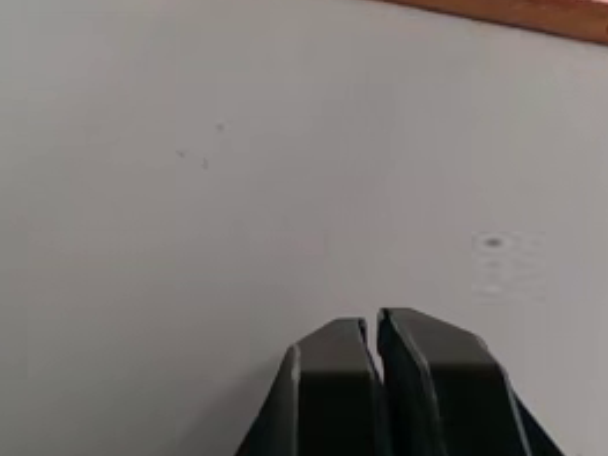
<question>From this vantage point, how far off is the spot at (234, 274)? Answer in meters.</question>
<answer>~0.114m</answer>
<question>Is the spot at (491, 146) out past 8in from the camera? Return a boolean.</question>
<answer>false</answer>
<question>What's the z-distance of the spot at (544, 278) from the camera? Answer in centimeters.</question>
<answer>~11.9cm</answer>
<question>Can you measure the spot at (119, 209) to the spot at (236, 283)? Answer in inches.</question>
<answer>~0.7in</answer>
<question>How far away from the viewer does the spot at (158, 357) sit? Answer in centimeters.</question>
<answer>~10.7cm</answer>
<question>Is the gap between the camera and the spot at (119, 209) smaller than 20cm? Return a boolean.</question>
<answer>true</answer>
